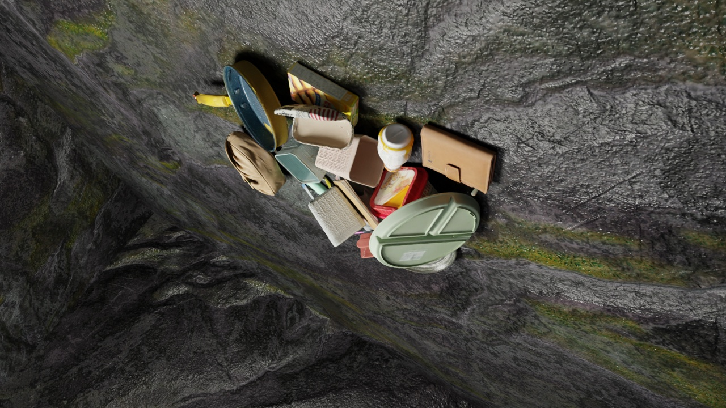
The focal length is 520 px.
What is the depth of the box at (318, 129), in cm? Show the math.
Opposite edges: (273, 112), (350, 122)
True span ≈ 14.4 cm
Apparent span = √((350 − 273)² + (122 − 112)²) = 78 px
Depth = focal length × true span ÷ apparent span = 520 × 14.4 ÷ 78 = 96.0 cm
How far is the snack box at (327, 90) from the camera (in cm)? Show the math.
Opposite edges: (287, 76), (358, 115)
True span ≈ 15.3 cm
Apparent span = √((358 − 287)² + (115 − 76)²) = 81 px
Depth = focal length × true span ÷ apparent span = 520 × 15.3 ÷ 81 = 98.2 cm
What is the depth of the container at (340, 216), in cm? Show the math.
Opposite edges: (320, 195), (351, 236)
True span ≈ 12.0 cm
Apparent span = √((351 − 320)² + (236 − 195)²) = 51 px
Depth = focal length × true span ÷ apparent span = 520 × 12.0 ÷ 51 = 122.4 cm
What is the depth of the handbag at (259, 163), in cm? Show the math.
Opposite edges: (226, 138), (281, 187)
True span ≈ 19.8 cm
Apparent span = √((281 − 226)² + (187 − 138)²) = 74 px
Depth = focal length × true span ÷ apparent span = 520 × 19.8 ÷ 74 = 139.1 cm
